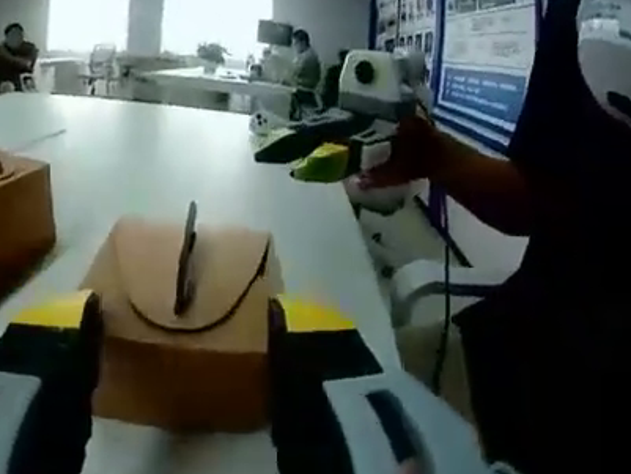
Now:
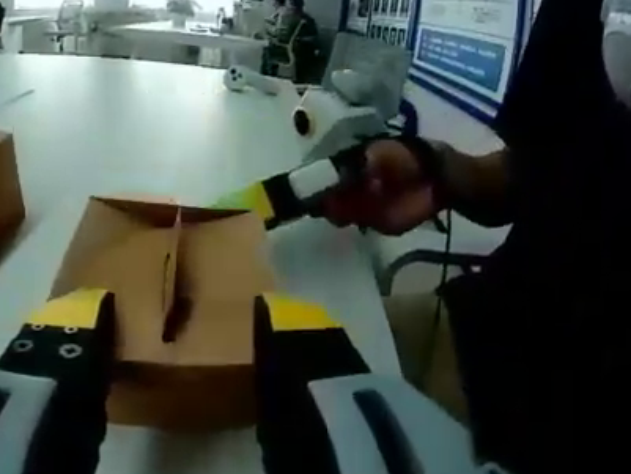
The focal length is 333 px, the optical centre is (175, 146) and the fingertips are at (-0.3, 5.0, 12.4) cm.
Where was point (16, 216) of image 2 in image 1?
[47, 241]
